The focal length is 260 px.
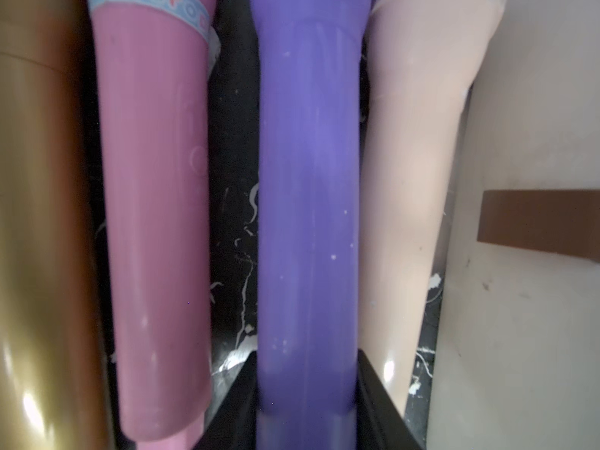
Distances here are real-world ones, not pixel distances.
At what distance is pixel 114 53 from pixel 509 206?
0.147 meters

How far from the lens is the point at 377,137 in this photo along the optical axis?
0.322ft

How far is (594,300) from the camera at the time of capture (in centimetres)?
7.3

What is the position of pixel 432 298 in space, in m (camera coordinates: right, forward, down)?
(0.070, 0.134, 0.037)

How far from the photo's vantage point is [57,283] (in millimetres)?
87

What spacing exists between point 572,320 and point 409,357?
2.08 inches

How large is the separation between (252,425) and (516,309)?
103mm

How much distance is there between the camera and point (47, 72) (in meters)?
0.079

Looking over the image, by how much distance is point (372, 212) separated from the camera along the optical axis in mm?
99

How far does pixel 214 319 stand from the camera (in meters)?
0.121

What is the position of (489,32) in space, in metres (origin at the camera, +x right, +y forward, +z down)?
(0.066, 0.085, -0.063)

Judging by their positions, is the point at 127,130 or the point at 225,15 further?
the point at 225,15

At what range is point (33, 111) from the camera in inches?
3.09

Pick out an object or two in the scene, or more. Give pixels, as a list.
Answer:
- purple microphone (306,195)

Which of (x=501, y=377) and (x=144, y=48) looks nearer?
(x=144, y=48)

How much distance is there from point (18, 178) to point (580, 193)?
17.0 centimetres

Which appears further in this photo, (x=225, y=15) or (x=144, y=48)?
(x=225, y=15)

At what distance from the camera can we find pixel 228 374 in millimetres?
123
